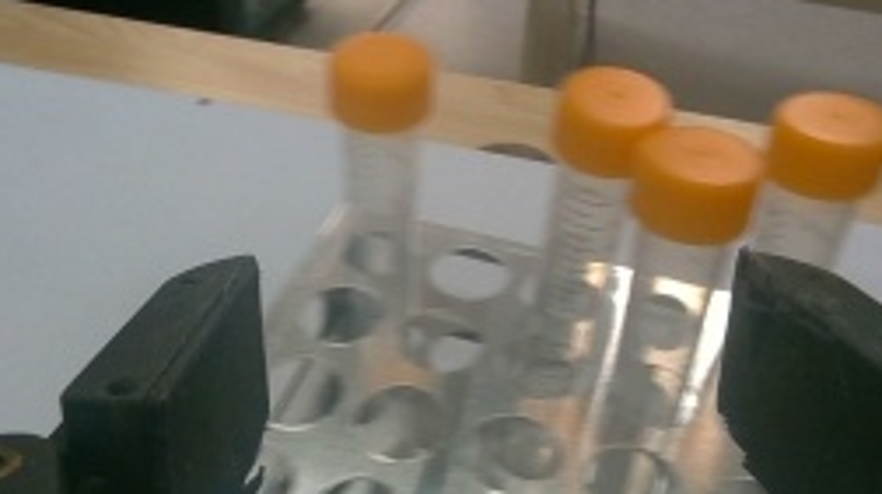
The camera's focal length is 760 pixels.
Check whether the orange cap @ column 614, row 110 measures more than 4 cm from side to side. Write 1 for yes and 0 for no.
0
